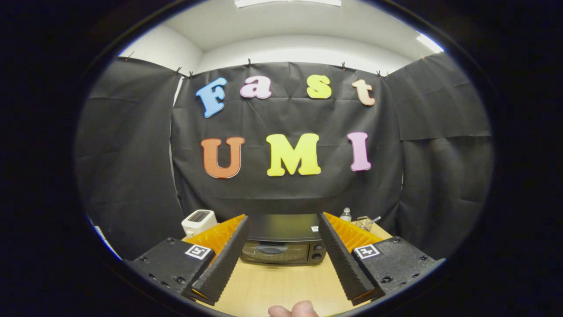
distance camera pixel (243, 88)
85.2 centimeters

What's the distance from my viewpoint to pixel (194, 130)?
84.6 centimeters

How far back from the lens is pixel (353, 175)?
88.0 centimeters

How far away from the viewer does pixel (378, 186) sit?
87.8 centimeters

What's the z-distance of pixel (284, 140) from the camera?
88.9 centimeters

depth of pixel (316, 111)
88.4 centimeters

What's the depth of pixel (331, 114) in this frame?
89.4 centimeters

